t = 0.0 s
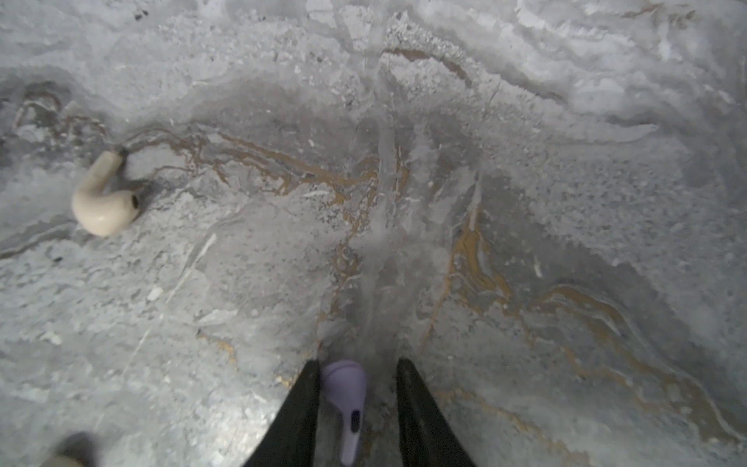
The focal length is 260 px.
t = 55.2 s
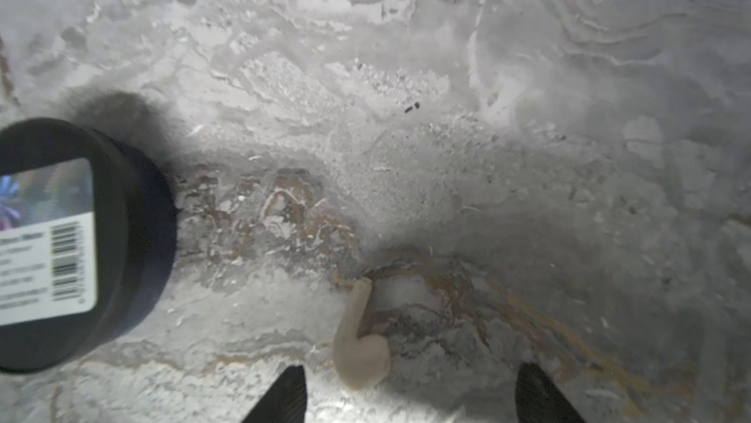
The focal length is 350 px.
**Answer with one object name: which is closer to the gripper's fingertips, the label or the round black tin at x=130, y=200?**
the round black tin

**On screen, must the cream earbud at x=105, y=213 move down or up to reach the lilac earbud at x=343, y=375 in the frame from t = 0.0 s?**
down

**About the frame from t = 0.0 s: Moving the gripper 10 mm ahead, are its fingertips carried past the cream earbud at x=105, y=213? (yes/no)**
no

